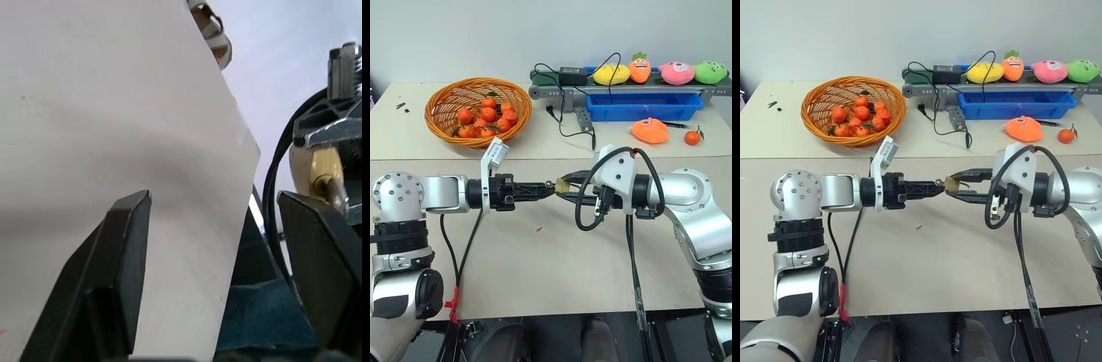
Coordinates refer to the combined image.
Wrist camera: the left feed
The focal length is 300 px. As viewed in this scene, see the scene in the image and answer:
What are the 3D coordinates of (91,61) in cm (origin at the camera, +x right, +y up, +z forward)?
(-8.0, 10.7, 26.6)

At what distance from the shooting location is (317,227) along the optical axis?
2.96 inches

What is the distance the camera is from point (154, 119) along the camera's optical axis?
327mm

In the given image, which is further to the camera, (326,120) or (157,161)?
(157,161)

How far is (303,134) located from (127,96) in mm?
228

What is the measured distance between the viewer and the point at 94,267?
0.214 ft

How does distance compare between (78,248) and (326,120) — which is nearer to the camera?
(78,248)

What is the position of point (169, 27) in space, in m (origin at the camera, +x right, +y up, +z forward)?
(-0.017, 0.247, 0.476)

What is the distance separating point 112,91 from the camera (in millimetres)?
278

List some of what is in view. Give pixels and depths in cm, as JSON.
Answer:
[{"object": "key", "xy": [335, 197], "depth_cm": 9.4}]

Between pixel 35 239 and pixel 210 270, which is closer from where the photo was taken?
pixel 35 239

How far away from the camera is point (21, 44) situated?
0.207 m

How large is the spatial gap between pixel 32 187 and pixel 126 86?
0.541ft

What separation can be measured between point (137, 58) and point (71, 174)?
196mm

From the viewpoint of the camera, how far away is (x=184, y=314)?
0.249m

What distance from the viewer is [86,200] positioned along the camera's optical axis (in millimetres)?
206

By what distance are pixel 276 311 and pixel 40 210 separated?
0.642m

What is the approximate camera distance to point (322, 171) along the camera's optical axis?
3.74 inches
